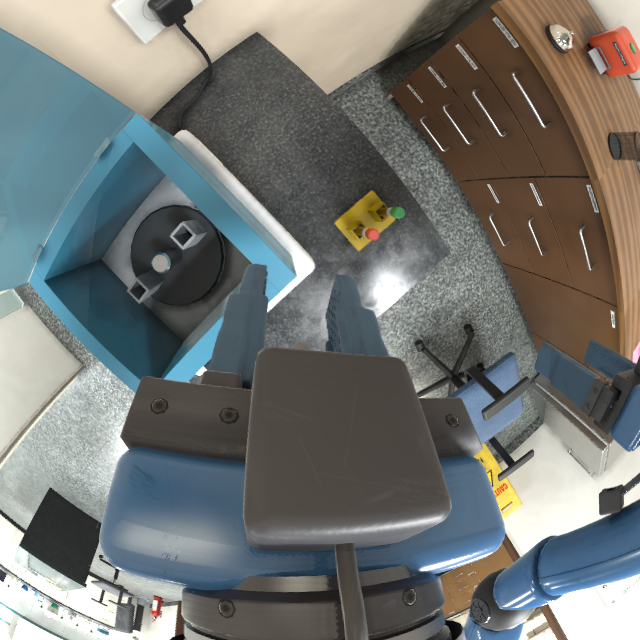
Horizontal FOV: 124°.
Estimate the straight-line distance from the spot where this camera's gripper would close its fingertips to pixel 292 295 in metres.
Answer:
0.309

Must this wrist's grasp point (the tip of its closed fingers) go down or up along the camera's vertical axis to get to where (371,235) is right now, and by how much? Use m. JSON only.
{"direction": "up", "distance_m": 0.088}

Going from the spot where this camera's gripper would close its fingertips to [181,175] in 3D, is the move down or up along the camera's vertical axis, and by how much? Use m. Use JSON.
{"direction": "up", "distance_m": 0.102}

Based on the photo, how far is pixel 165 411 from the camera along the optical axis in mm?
62

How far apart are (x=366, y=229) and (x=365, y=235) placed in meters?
0.010

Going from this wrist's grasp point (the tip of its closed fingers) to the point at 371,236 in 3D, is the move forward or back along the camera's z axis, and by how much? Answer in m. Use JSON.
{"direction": "forward", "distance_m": 0.189}

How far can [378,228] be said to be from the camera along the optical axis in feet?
1.431

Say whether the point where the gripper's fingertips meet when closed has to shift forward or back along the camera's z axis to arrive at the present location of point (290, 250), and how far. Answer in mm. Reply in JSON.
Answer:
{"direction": "forward", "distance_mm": 202}

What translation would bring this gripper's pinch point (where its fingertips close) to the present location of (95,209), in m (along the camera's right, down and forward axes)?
(-0.208, -0.093, 0.059)

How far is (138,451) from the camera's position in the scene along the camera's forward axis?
0.052 meters

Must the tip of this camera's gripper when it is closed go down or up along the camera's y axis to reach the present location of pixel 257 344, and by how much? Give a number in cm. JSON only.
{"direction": "down", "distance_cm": 2.4}

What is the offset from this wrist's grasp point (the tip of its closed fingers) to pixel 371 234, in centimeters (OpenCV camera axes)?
(7.4, -8.9, 18.8)

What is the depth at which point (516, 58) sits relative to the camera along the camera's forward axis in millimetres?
396

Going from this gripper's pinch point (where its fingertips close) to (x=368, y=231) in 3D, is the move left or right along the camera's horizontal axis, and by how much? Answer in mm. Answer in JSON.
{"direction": "right", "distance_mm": 71}

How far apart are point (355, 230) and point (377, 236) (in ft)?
0.228

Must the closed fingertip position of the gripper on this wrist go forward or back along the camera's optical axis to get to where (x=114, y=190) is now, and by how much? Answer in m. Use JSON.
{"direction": "forward", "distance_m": 0.065}

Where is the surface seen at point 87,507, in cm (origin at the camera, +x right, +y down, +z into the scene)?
(-222.0, 179.1, 178.0)

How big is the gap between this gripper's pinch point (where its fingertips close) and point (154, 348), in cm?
25.0

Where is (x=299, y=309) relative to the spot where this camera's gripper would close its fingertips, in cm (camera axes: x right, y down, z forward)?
(-2.1, -0.1, 31.6)
